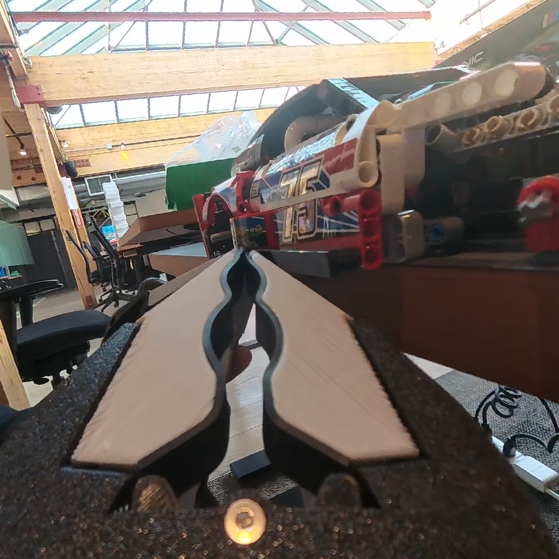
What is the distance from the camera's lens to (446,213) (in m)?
0.119

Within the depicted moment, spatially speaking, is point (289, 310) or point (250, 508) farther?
point (289, 310)

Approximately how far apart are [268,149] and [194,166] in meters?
0.718

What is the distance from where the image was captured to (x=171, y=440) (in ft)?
0.209

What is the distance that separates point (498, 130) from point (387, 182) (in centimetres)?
3.1

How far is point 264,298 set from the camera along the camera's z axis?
105mm

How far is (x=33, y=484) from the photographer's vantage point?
0.181 ft

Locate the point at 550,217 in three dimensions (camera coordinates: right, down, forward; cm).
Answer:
(5.3, -1.2, 7.8)

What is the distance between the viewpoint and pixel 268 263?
0.403ft

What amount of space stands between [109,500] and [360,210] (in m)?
0.090

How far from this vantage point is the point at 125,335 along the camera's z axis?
8.7 cm

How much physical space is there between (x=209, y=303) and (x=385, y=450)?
57 mm

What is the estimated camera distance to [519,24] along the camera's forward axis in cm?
65.5

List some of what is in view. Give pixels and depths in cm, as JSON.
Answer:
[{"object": "white perforated beam", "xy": [466, 95], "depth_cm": 9.2}]

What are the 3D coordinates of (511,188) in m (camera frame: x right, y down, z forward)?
(0.062, -0.024, 0.105)

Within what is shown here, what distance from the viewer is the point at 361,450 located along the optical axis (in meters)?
0.066
